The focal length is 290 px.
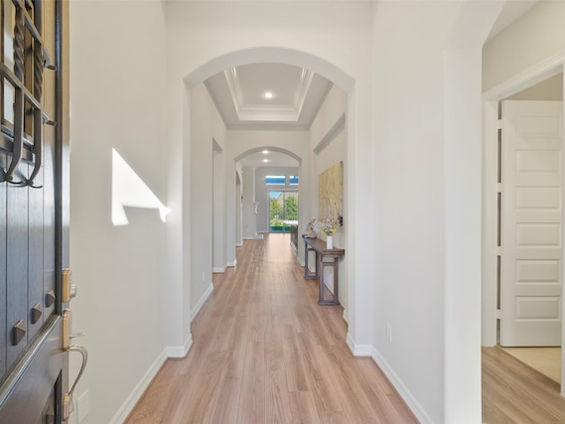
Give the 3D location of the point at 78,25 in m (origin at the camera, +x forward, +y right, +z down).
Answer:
(1.34, -0.96, -0.88)

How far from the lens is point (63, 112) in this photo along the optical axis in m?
0.79

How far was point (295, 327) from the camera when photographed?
330 centimetres

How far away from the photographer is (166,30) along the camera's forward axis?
2.57m

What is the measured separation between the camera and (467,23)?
158 cm

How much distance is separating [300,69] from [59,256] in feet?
13.7

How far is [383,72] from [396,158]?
789mm

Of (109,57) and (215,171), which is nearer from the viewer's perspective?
(109,57)

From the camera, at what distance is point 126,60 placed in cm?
184

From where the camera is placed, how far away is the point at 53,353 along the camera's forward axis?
741 millimetres

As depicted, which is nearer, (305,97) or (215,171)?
(305,97)

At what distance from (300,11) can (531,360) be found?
3.71 metres

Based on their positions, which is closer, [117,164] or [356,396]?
[117,164]

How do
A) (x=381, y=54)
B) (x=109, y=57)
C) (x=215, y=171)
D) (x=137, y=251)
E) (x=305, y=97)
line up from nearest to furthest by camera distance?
(x=109, y=57) < (x=137, y=251) < (x=381, y=54) < (x=305, y=97) < (x=215, y=171)

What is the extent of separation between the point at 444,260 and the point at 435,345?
51 centimetres

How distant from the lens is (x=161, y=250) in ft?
8.11

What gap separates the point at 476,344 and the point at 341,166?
2.76m

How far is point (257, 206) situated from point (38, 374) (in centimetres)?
1403

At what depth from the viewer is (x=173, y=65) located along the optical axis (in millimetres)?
2596

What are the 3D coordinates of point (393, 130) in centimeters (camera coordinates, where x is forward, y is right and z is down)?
(232, 87, -64)

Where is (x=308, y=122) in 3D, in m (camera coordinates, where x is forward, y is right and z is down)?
(5.96, 0.52, -1.82)

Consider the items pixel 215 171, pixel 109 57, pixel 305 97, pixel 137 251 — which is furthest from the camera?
pixel 215 171

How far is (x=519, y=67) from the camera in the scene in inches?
102
